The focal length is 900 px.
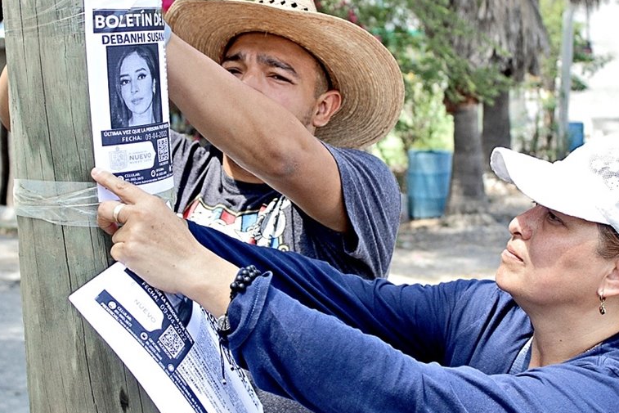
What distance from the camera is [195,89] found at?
69.0 inches

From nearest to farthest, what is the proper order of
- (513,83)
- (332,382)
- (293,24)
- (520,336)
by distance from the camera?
(332,382)
(520,336)
(293,24)
(513,83)

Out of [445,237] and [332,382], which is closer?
[332,382]

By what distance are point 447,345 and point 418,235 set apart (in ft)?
34.8

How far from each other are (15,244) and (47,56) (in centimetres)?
1032

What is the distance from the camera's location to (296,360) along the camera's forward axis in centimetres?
146

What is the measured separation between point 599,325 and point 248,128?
32.0 inches

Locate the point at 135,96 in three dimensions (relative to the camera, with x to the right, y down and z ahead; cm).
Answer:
(-29, -19, 152)

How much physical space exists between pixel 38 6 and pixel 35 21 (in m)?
0.03

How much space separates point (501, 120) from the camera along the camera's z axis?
15397mm

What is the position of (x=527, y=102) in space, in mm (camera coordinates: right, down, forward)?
(5472, -2612, 22515)

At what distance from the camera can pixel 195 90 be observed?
175 cm

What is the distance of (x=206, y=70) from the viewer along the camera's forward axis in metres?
1.76

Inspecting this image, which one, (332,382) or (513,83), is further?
(513,83)

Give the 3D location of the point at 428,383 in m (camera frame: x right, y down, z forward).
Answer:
(0.20, 0.29, 1.50)

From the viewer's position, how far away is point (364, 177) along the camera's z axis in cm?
218

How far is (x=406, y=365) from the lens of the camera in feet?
4.93

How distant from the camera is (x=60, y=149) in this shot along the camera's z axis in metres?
1.52

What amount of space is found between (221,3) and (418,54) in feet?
25.2

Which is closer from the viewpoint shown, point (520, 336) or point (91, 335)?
point (91, 335)

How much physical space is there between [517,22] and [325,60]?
10.8m

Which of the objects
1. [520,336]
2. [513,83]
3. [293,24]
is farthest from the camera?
[513,83]

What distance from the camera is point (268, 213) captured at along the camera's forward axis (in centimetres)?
231
